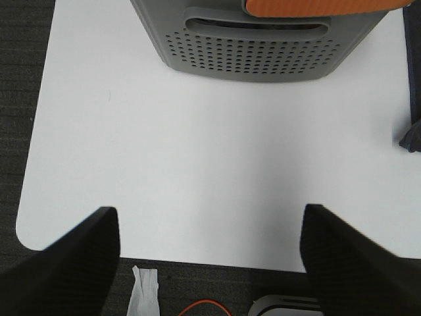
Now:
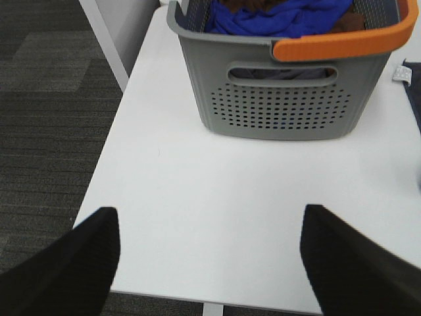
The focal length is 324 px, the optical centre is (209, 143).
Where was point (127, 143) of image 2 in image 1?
[70, 82]
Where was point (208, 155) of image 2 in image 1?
[169, 100]
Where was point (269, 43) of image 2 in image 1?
out of view
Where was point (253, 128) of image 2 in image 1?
[220, 71]
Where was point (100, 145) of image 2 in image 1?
[49, 32]
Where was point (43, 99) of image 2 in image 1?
out of view
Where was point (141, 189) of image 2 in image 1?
[92, 143]
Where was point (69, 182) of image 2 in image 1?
[21, 77]
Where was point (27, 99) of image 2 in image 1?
out of view
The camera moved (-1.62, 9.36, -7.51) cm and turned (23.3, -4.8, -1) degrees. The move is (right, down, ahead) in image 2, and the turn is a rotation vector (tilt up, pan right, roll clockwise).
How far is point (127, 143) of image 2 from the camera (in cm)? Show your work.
In image 1: (70, 82)
Lens distortion: small
With the camera's turn undone = (70, 82) rotated by (-23.3, 4.8, 1) degrees = (101, 213)
Shift in y = 213 - 143 = 70 px
Pixels from centre = 213 - 143 = 70 px
Depth = (focal length · move down - pixels from centre · move ahead) / shift = (324 · 9.36 - 70 · (-7.51)) / 70 = (3032.64 - (-525.7)) / 70 = 3558.34 / 70 = 50.8 cm
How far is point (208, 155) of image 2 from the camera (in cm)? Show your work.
In image 1: (169, 100)
Lens distortion: small
With the camera's turn undone = (169, 100) rotated by (-23.3, 4.8, 1) degrees = (196, 234)
Shift in y = 234 - 155 = 79 px
Pixels from centre = 234 - 143 = 91 px
Depth = (focal length · move down - pixels from centre · move ahead) / shift = (324 · 9.36 - 91 · (-7.51)) / 79 = (3032.64 - (-683.41)) / 79 = 3716.05 / 79 = 47.0 cm
